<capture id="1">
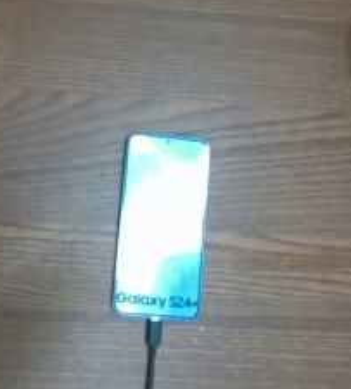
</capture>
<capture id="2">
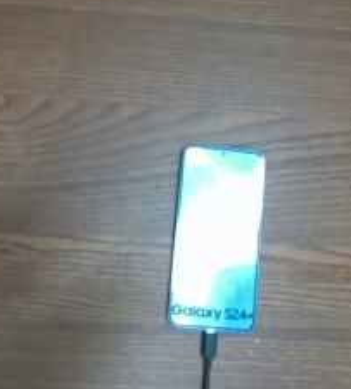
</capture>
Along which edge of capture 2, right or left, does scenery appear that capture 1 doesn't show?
left
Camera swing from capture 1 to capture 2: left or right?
left
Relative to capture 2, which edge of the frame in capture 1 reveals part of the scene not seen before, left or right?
right
